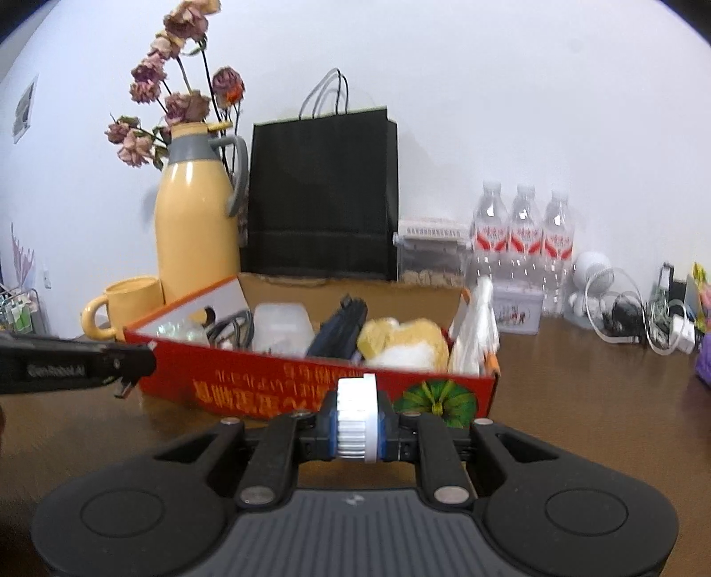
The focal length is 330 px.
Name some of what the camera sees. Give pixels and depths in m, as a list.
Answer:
- small white ribbed cylinder (356,415): 0.102 m

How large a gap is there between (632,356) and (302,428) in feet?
1.701

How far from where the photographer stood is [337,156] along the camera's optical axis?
47.6cm

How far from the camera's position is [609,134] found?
41.3 cm

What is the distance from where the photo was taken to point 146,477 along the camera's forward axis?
0.053 metres

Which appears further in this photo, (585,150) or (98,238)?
(98,238)

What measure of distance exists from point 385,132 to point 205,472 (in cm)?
49.0

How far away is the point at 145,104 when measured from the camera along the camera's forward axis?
64.3 cm

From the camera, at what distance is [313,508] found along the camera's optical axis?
5.2 centimetres

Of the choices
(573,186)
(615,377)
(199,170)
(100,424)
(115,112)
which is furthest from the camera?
(115,112)

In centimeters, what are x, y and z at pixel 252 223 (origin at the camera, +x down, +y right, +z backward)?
(-17.3, -18.6, -55.5)

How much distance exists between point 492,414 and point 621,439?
0.136 meters

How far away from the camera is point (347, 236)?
51.1 centimetres

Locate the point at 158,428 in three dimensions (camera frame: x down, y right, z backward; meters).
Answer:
(0.094, -0.172, -0.239)

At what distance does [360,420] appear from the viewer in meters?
0.100

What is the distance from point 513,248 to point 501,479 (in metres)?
0.522

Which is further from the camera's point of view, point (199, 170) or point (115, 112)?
point (115, 112)

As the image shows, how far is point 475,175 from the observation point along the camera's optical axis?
526 mm
